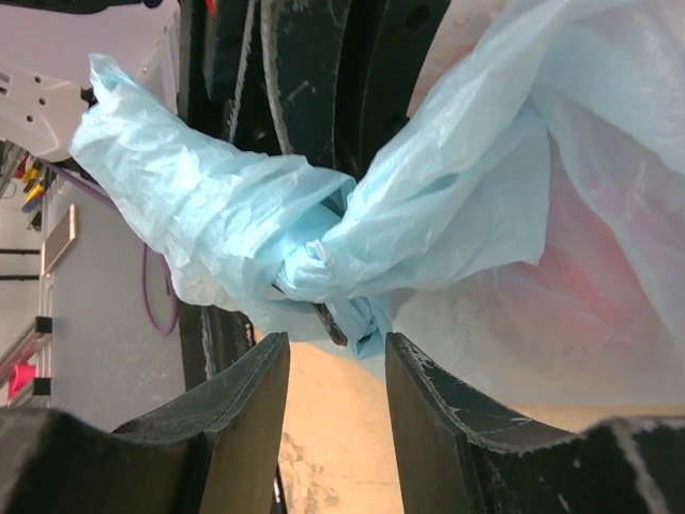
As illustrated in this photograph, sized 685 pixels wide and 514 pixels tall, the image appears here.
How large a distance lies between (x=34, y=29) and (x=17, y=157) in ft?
2.929

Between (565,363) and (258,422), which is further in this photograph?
(565,363)

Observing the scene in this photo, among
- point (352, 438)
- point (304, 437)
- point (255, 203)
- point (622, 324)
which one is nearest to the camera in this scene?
point (255, 203)

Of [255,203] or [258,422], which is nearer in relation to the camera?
[258,422]

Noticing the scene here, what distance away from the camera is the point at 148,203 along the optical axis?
0.138 m

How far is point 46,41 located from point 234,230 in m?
0.718

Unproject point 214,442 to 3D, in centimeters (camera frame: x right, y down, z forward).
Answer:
(-1.8, 2.6, 6.3)

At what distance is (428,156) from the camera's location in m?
0.118

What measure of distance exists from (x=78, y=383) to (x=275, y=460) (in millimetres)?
679

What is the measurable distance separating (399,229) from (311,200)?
0.026 m

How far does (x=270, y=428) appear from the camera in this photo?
0.109 metres

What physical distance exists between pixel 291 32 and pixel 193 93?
2.20 inches

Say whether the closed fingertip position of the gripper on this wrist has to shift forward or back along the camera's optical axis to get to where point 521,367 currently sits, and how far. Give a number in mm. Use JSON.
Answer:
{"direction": "forward", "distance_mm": 105}

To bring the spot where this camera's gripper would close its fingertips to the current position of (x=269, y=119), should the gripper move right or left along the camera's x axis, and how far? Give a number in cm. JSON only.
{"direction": "left", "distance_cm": 2.1}

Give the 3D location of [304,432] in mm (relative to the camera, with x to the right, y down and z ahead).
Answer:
(-30, 138, 364)

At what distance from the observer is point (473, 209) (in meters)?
0.147

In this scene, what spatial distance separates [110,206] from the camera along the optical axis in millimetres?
696

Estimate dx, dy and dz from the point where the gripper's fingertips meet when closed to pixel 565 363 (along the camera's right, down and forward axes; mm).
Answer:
(118, 27, 92)

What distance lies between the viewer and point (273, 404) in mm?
114

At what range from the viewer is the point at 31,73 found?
38.8cm

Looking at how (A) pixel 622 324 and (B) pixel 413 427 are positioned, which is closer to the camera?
(B) pixel 413 427

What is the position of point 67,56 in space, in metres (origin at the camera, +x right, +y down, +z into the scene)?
(-0.403, -0.294, 0.676)

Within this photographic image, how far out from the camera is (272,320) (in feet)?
0.514

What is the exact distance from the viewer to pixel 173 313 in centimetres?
51.7

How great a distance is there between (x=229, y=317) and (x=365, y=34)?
1.201 feet

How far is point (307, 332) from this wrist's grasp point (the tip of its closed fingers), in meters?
0.026

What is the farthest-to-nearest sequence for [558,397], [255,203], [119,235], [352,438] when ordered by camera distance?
1. [119,235]
2. [352,438]
3. [558,397]
4. [255,203]
